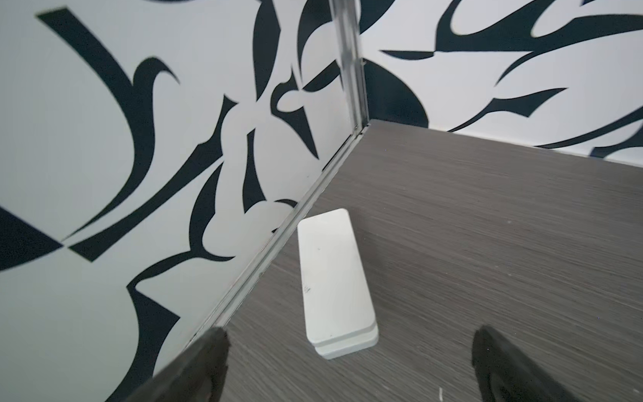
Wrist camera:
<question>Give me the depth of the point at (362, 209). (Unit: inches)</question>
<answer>about 15.4 in</answer>
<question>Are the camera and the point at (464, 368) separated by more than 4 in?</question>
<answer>yes</answer>
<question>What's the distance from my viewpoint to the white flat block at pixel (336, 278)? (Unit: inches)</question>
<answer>about 10.7 in</answer>
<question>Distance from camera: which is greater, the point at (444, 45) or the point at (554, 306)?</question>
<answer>the point at (444, 45)</answer>
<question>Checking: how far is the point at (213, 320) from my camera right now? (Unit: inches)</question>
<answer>about 15.2 in</answer>
